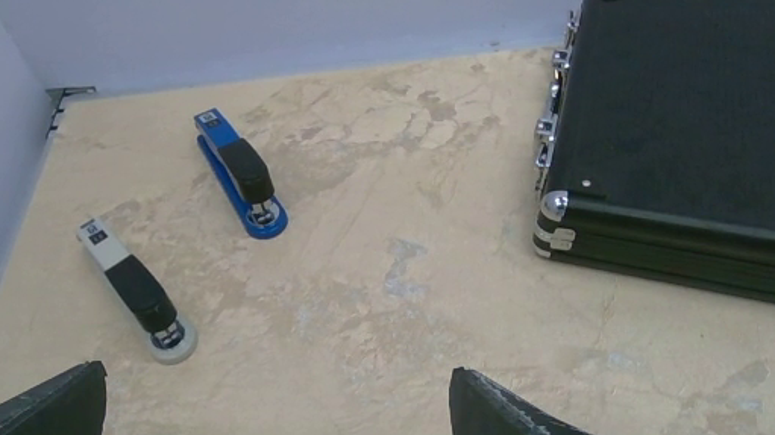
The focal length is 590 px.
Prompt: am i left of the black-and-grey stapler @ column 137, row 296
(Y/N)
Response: N

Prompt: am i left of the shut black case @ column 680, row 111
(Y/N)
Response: Y

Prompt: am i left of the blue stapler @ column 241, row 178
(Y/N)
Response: N

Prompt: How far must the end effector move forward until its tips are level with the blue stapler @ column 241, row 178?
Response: About 29.0 centimeters

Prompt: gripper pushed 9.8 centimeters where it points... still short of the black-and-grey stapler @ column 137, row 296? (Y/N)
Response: Y

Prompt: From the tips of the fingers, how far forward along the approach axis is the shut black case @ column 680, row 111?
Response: About 29.9 centimeters

